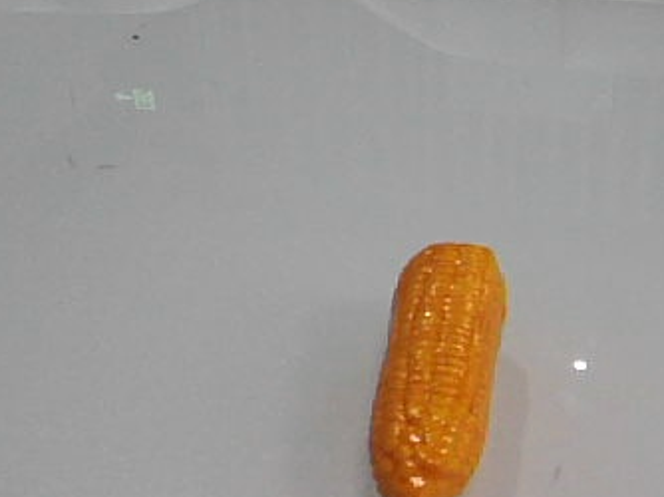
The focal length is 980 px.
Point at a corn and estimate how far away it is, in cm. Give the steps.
Location: (438, 374)
Edges: (380, 370), (494, 387)
Size in the image = √((494 − 380)² + (387 − 370)²) = 115 px
Real size ≈ 4.0 cm
Depth = focal length × real size / size in the image = 980 × 4.0 / 115 = 34.1 cm
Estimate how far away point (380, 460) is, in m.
0.31
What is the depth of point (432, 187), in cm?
53.1
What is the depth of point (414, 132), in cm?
59.1
